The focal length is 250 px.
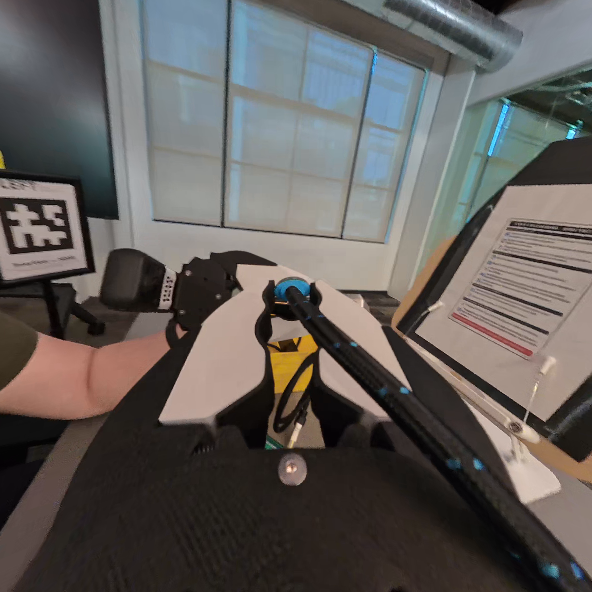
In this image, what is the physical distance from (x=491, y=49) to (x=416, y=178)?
1.250m

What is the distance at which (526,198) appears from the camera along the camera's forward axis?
37.2cm

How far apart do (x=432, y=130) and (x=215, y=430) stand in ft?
13.276

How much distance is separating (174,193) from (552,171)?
293.3 centimetres

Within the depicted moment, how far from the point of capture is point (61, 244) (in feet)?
2.524

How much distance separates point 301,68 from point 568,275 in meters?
3.265

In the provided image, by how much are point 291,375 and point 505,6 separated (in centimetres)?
420.4

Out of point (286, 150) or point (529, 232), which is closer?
point (529, 232)

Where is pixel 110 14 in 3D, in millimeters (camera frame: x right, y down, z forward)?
(-1477, -2245, 1978)

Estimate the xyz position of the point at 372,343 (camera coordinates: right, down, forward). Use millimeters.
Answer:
(27, 16, 86)

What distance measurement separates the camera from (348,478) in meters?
0.049

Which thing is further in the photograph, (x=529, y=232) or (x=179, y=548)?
(x=529, y=232)

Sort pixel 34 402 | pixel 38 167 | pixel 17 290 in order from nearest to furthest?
pixel 34 402
pixel 38 167
pixel 17 290

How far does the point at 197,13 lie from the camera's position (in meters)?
2.198

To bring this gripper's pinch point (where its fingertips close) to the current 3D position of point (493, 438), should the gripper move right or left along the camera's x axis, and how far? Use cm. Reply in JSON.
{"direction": "right", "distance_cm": 35.2}

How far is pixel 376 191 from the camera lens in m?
3.289

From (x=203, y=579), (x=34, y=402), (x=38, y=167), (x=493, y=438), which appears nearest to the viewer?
(x=203, y=579)

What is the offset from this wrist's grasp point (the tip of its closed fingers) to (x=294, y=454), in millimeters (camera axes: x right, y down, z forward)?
(1, 41, -92)

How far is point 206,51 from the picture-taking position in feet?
7.569

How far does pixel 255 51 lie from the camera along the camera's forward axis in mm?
2413

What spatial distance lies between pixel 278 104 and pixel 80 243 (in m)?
2.641

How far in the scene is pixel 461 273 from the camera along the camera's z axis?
42.6 centimetres

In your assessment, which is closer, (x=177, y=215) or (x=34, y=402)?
(x=34, y=402)

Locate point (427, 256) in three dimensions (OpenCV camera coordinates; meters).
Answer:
(1.851, -0.549, 3.497)

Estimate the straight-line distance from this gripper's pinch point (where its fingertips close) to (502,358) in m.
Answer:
0.350

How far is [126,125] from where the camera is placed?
2.267m

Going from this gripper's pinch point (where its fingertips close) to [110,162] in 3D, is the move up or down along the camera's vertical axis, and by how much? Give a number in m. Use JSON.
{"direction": "up", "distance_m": 0.622}
